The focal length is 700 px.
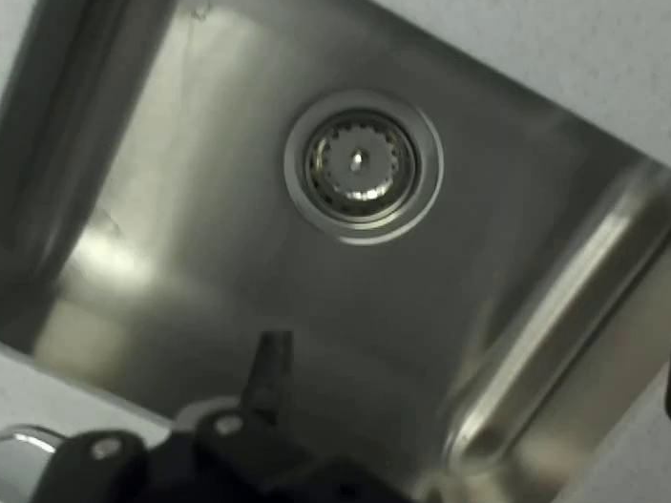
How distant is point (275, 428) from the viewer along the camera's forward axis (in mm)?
116

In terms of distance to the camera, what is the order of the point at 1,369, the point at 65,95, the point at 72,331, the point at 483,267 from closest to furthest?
the point at 1,369, the point at 65,95, the point at 72,331, the point at 483,267

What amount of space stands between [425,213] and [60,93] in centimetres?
26.7

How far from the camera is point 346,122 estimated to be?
51.3 cm

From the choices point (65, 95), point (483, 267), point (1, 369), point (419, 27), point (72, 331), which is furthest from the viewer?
point (483, 267)

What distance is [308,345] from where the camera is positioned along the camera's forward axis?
1.853 feet

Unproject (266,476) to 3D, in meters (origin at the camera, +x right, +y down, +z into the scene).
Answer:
(-0.010, 0.032, 0.098)

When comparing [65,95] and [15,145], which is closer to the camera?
[15,145]

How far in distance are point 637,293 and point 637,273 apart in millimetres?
14

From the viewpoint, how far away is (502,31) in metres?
0.329

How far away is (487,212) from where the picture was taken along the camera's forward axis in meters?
0.525

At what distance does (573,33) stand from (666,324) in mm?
208

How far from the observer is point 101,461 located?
0.104 m

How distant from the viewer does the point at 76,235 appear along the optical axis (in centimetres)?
52.5

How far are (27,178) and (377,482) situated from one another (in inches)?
17.56

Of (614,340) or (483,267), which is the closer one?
(614,340)

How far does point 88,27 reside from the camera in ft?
1.440

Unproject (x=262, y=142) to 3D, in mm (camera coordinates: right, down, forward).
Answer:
(-54, -80, 519)

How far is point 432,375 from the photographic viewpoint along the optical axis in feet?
1.856

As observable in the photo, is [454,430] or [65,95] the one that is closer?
[65,95]

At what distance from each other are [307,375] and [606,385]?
23.1cm

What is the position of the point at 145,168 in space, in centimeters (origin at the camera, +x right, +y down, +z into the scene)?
(-14.2, -6.2, 52.5)

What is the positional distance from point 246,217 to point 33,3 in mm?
233
